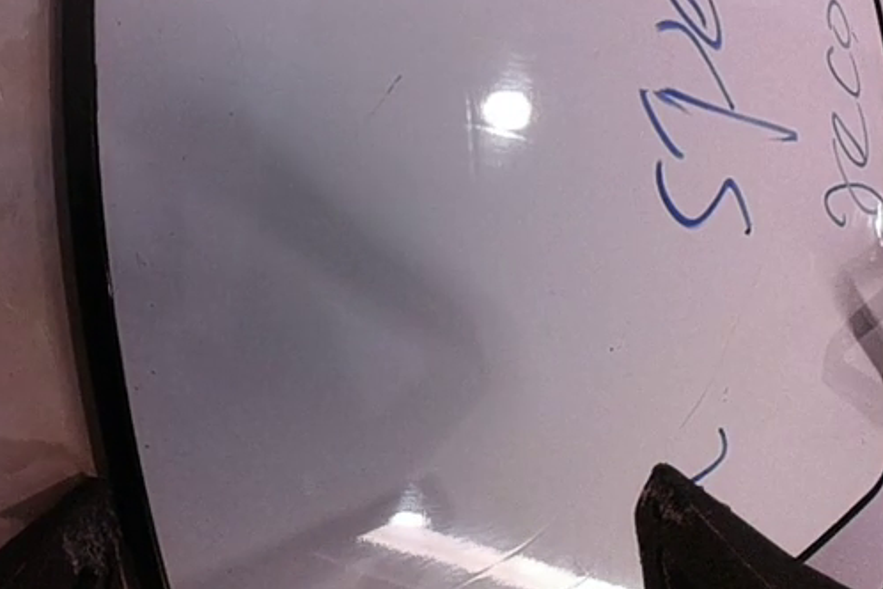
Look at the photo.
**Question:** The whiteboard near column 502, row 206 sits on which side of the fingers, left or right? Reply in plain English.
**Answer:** Should be right.

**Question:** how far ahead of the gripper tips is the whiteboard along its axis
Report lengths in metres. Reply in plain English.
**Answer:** It's 0.062 meters.

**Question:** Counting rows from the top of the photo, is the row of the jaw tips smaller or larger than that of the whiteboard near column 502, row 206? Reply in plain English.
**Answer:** The row number is larger for the jaw tips.

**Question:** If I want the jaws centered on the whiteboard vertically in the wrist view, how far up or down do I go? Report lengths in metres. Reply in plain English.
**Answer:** Around 0.025 meters up, I think.

